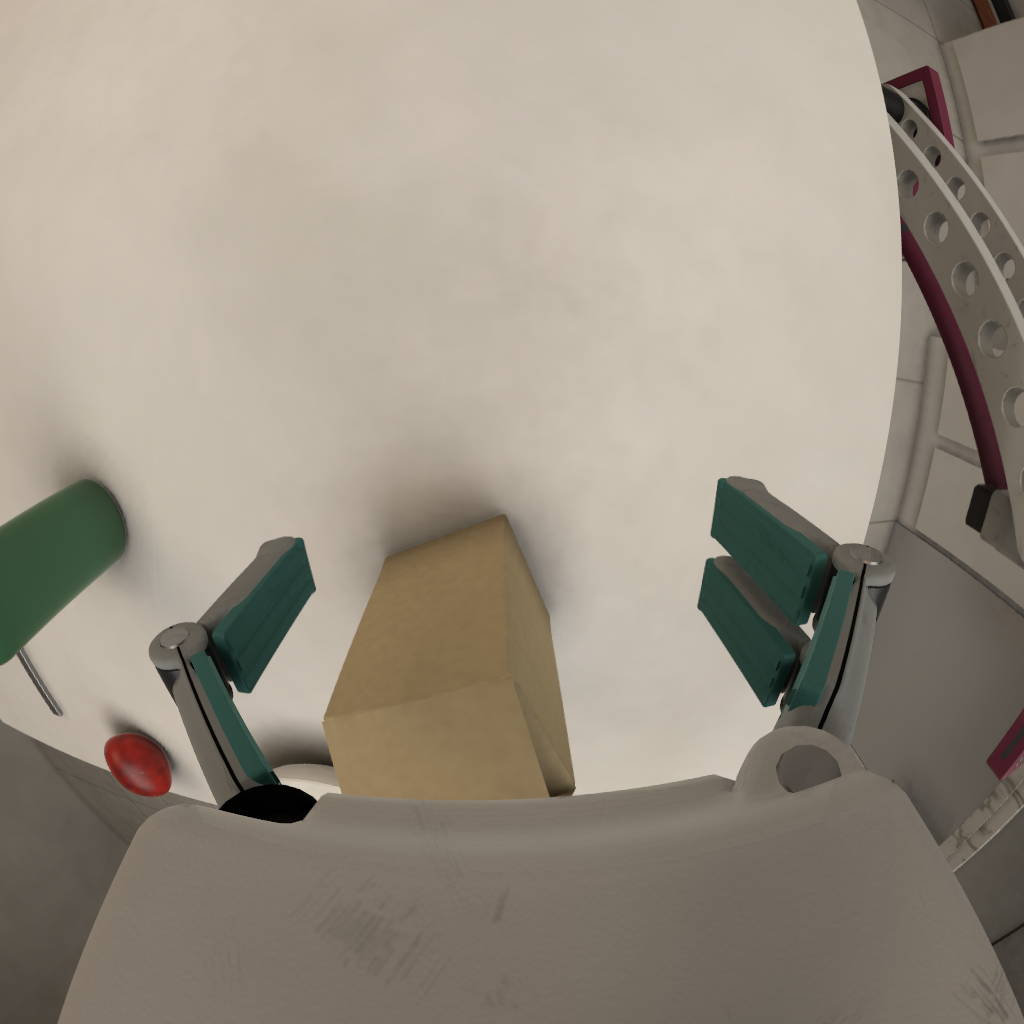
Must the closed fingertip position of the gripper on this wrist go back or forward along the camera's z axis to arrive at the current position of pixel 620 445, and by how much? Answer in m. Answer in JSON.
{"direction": "forward", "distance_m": 0.119}

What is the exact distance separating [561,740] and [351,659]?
0.319ft

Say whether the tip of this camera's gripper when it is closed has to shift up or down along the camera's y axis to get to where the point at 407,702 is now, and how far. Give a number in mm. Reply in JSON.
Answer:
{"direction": "down", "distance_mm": 54}

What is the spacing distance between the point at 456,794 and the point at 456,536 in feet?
0.489

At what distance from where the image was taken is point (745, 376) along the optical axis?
23.4 centimetres

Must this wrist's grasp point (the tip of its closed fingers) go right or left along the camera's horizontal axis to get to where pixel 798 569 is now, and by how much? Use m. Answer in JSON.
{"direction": "right", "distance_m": 0.062}

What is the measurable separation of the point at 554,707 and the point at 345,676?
0.092 metres

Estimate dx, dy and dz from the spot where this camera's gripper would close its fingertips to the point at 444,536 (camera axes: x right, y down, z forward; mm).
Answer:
(-38, 1, 135)

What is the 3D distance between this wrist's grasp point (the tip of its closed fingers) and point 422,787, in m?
0.088

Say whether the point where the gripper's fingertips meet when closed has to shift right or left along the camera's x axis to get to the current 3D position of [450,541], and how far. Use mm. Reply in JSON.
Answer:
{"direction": "left", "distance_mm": 34}

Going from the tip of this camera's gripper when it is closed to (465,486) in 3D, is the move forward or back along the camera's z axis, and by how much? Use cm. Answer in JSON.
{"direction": "forward", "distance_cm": 12.6}

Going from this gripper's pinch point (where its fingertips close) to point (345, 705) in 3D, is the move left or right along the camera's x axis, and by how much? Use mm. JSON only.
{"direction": "left", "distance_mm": 63}

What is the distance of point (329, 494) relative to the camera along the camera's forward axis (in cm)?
25.5

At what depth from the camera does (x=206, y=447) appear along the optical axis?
0.784ft

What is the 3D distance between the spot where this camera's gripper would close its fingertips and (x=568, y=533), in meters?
0.144

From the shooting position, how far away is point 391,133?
0.175 metres

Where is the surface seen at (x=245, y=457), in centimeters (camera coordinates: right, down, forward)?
(-16.1, -3.3, 24.3)

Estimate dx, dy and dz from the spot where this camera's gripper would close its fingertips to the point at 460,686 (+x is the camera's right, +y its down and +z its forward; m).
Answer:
(-0.017, 0.046, 0.017)

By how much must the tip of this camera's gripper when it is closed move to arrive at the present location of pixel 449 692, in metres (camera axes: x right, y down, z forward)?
(-0.020, 0.048, 0.017)

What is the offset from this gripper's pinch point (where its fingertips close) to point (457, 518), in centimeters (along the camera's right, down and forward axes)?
(-3.1, -0.9, 13.4)
